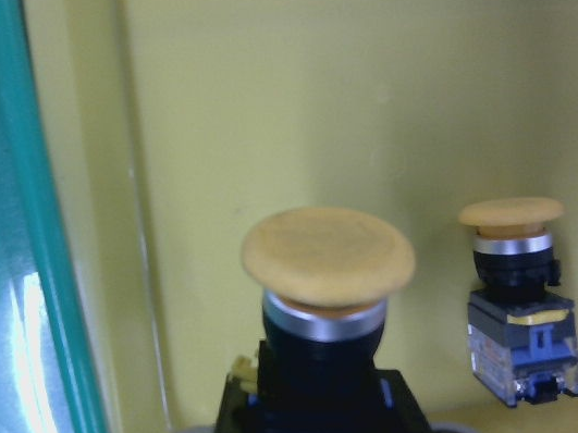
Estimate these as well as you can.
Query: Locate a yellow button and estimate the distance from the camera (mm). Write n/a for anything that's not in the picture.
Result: x=328, y=257, 130 mm
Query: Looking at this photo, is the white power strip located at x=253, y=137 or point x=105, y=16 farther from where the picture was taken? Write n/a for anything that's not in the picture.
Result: n/a
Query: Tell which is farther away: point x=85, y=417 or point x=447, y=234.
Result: point x=447, y=234
